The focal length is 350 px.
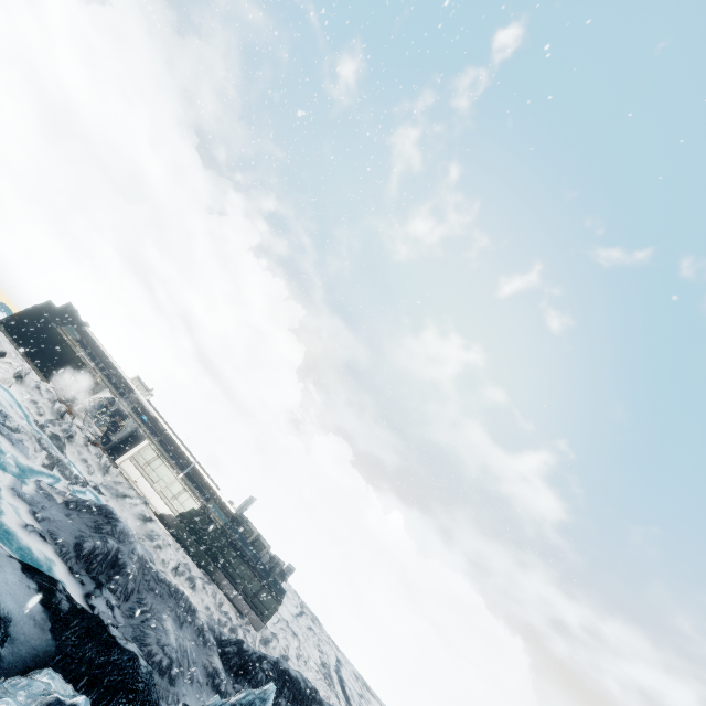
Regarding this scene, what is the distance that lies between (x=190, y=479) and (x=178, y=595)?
880 inches

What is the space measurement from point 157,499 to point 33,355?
14.8 meters

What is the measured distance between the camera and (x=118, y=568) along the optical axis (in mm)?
13586

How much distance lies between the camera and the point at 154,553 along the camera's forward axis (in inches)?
906

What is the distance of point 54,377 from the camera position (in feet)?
91.3

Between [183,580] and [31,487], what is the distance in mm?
14099

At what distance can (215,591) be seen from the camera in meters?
26.2

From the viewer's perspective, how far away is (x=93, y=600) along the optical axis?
1187cm

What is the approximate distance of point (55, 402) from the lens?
2445cm

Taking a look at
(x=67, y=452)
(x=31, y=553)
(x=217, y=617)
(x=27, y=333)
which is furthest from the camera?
(x=27, y=333)

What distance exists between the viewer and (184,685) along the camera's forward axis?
13055 mm

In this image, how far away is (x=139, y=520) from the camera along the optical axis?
24375 millimetres

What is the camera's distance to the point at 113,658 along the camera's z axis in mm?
8586

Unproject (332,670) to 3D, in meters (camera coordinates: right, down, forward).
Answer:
(-2.59, 40.21, 44.75)

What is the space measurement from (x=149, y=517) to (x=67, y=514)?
1225 cm

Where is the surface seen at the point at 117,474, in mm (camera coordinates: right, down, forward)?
(-18337, 9491, 27484)

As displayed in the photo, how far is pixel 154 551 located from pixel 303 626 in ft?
111

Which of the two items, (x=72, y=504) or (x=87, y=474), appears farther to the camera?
(x=87, y=474)

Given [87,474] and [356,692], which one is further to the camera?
[356,692]

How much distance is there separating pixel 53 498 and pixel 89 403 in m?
15.9

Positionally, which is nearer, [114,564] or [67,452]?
[114,564]

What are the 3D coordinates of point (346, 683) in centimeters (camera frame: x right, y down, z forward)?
(-79, 4285, 4578)

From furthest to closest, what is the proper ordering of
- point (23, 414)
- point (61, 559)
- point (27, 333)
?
point (27, 333) → point (23, 414) → point (61, 559)
